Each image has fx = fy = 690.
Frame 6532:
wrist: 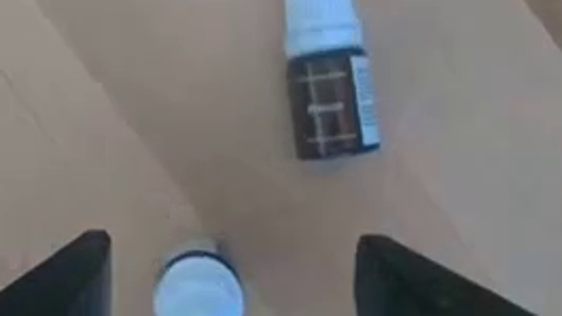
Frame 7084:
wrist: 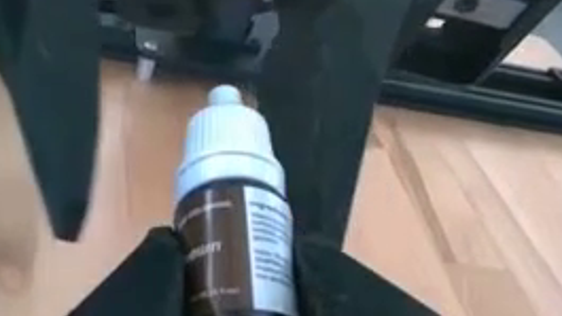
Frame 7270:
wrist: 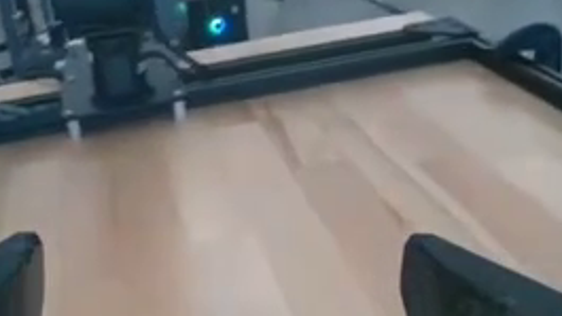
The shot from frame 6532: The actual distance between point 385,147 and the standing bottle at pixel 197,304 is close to 6.6 cm.
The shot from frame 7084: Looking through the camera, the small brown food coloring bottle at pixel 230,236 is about 9.9 cm away.
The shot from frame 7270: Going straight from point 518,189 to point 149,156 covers 30.0 cm.
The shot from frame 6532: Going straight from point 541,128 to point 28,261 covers 12.9 cm.
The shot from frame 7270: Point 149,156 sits 61.3 cm from the camera.
